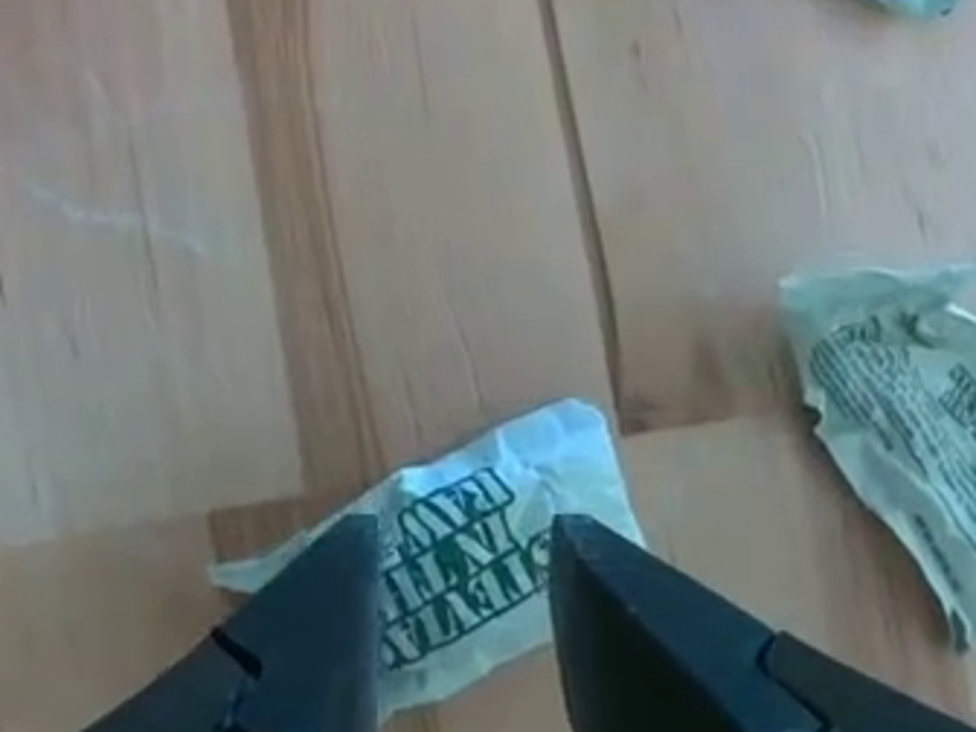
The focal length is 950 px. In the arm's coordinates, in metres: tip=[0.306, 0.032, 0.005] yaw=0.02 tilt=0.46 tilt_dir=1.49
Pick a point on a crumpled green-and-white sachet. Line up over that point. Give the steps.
Crumpled green-and-white sachet: pixel (448, 562)
Going straight down, the gripper lands at: (477, 561)
Error right in the image ~ -0.004 m
Error up in the image ~ 0.000 m
Image right, in the arm's axes = (cos(yaw), sin(yaw)) = (cos(0.02), sin(0.02)) = (1.000, 0.020)
Image up, in the arm's axes = (-sin(yaw), cos(yaw)) = (-0.020, 1.000)
Move = error right * image right + error up * image up = -0.004 * (1.000, 0.020) + 0.000 * (-0.020, 1.000) = (-0.004, 0.000) m
New position = tip + move = (0.306, 0.032) + (-0.004, 0.000) = (0.302, 0.032) m
Length of the move = sqrt((-0.004)**2 + 0.000**2) = 0.004 m
Already lined up (within 0.02 m)? 0.004 < 0.02, so yes
